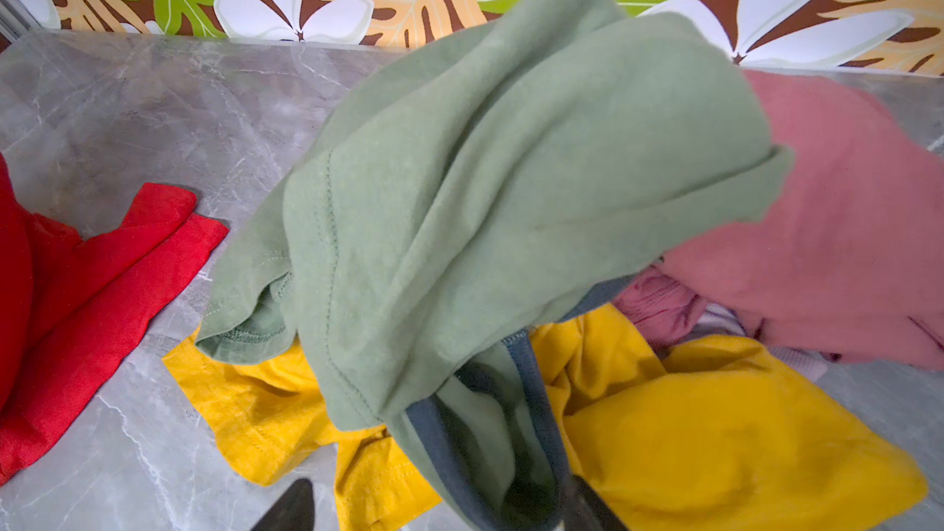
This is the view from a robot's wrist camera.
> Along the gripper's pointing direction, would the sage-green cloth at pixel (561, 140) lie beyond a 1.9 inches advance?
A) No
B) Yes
B) Yes
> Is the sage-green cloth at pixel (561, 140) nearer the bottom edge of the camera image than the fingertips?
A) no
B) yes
A) no
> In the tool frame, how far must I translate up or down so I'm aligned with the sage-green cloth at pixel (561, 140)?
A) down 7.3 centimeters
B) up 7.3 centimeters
B) up 7.3 centimeters
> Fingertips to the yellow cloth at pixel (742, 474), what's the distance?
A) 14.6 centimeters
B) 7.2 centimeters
A) 14.6 centimeters
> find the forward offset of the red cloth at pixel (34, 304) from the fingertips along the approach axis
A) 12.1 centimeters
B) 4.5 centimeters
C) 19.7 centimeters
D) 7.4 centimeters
C) 19.7 centimeters
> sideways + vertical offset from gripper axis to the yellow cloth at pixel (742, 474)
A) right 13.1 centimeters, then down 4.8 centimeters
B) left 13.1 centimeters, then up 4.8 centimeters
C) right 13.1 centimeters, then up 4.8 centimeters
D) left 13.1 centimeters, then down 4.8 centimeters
A) right 13.1 centimeters, then down 4.8 centimeters
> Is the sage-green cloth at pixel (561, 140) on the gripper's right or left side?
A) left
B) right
B) right
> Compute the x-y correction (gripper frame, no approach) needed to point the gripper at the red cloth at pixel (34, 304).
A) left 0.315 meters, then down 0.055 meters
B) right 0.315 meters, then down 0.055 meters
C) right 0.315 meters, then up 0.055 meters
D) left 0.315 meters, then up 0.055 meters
A) left 0.315 meters, then down 0.055 meters
